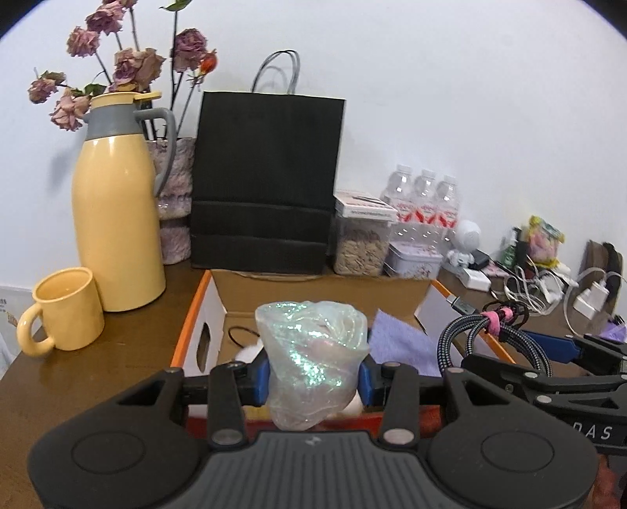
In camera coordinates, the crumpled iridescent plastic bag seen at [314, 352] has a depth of 0.12 metres.
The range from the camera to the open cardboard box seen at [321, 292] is 0.40 metres.
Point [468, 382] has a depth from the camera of 0.08 metres.
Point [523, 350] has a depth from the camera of 0.18 metres.
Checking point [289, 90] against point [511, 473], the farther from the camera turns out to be point [289, 90].
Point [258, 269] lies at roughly 0.54 metres from the camera.
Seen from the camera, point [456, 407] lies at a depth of 0.07 metres.
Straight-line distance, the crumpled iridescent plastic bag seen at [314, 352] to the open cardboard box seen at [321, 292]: 0.28 metres.
